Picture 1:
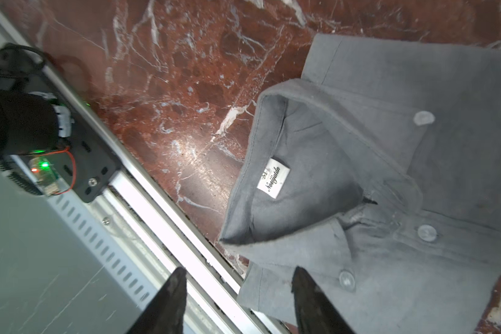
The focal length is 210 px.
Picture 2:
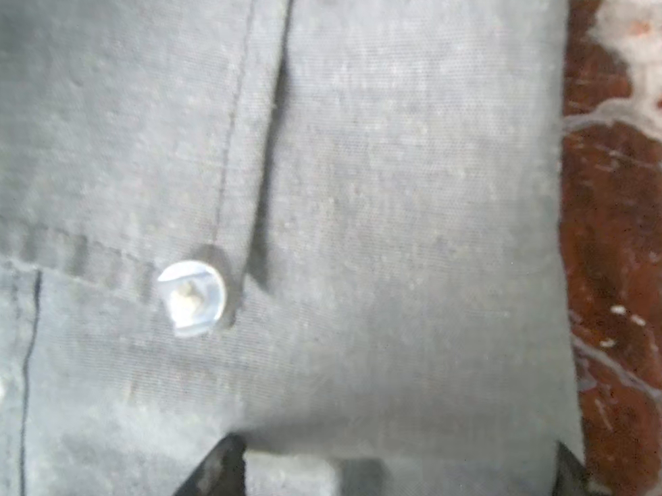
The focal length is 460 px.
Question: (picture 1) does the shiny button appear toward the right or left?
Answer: right

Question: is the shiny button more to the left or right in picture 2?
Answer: left

